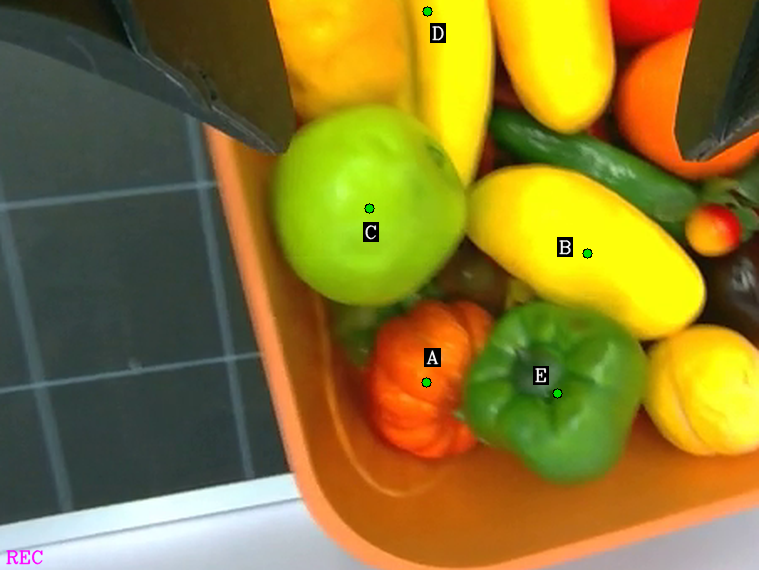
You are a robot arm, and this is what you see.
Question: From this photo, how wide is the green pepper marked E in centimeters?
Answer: 7.0 cm

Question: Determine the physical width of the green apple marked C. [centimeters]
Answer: 7.3 cm

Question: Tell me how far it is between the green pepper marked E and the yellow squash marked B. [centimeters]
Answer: ~6.1 cm

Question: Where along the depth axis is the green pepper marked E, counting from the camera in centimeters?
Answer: 27.0 cm from the camera.

